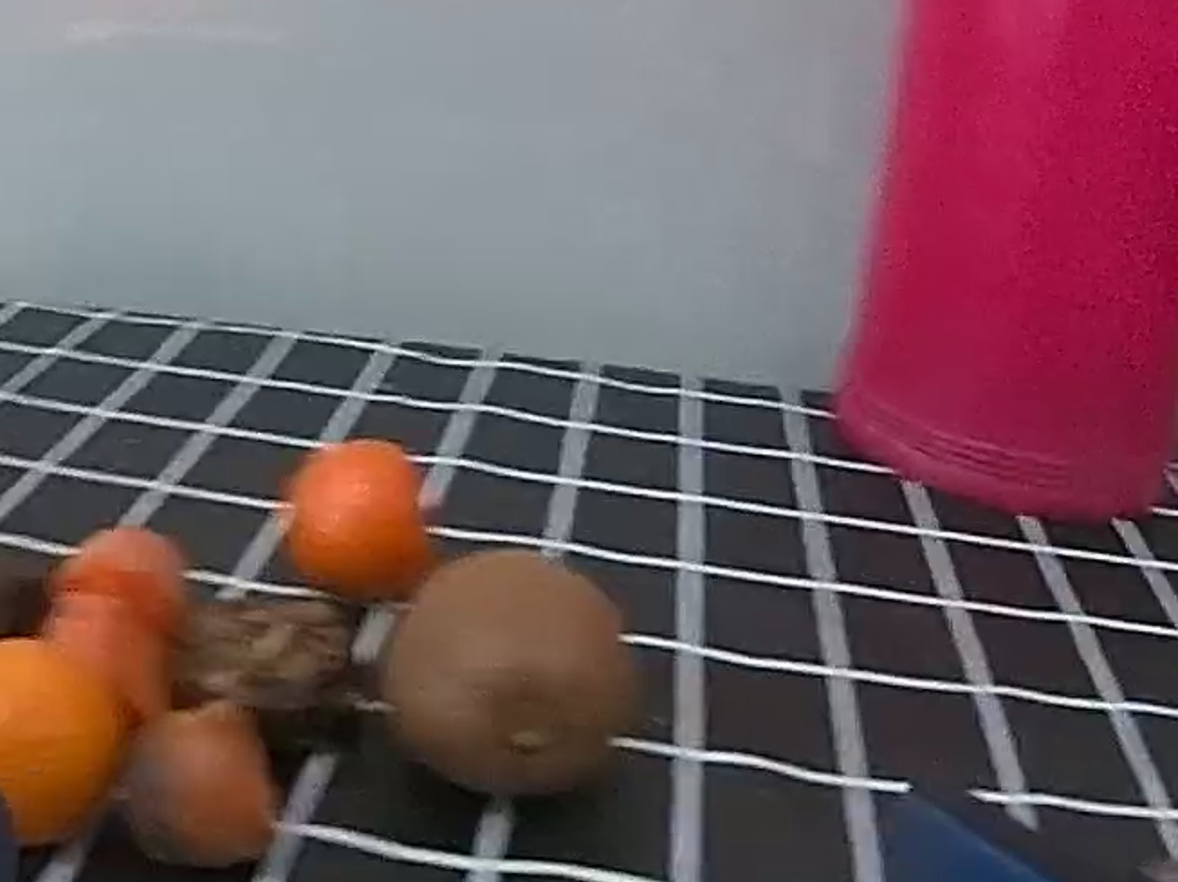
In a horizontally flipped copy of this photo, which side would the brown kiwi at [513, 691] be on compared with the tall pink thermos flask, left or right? Right.
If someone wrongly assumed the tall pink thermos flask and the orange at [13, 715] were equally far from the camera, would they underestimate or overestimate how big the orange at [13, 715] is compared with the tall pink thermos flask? Overestimate.
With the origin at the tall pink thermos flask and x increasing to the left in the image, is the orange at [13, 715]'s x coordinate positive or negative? Positive.
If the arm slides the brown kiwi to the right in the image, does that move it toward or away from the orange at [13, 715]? Away from.
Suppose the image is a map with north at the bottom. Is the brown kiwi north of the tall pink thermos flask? Yes.
